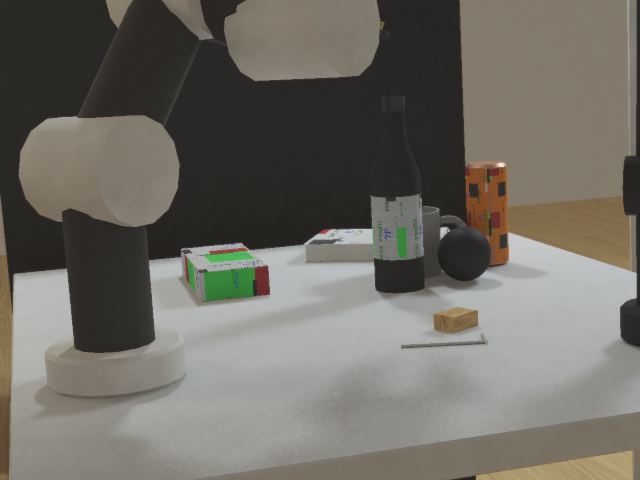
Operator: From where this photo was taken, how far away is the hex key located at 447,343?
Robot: 41.6 inches.
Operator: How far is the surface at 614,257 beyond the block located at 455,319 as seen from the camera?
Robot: 137.9 inches.
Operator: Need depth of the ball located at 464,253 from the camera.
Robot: 51.8 inches.
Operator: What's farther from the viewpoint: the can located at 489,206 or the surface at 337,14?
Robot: The can located at 489,206.
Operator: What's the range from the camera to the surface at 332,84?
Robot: 70.2 inches.
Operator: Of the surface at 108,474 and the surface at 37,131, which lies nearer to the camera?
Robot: The surface at 108,474.
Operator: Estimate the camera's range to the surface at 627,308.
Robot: 40.3 inches.
